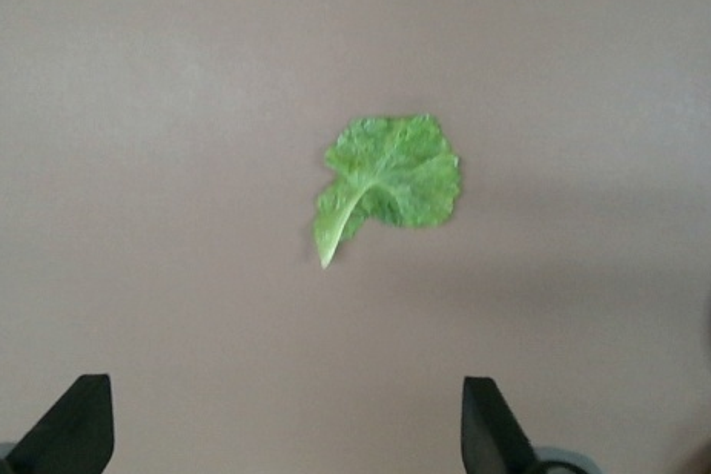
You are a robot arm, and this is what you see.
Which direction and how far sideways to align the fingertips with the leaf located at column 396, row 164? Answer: Right by 7.9 cm
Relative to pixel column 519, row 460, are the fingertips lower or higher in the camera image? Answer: Higher
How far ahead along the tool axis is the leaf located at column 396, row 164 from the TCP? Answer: About 41.5 cm
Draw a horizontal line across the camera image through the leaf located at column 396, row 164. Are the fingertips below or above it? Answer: Below
